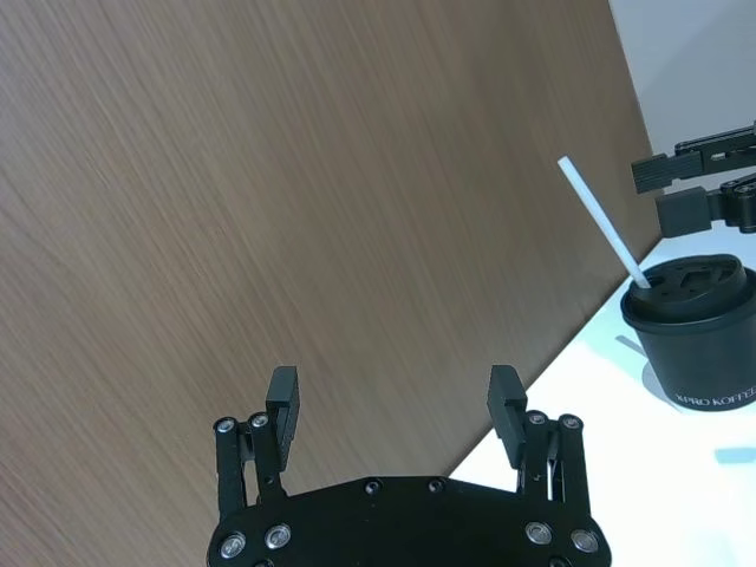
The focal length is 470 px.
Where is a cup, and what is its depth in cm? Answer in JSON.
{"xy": [697, 320], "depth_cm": 30.4}
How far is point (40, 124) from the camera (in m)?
0.249
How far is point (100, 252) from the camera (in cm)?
26.4
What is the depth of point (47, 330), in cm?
25.0
